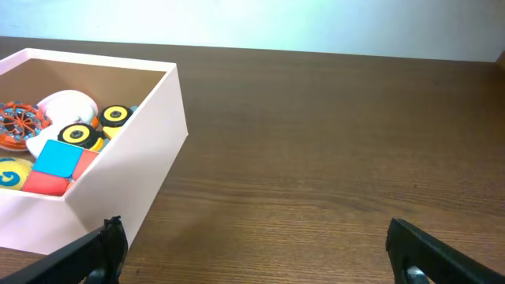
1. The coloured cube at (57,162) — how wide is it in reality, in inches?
Roughly 1 in.
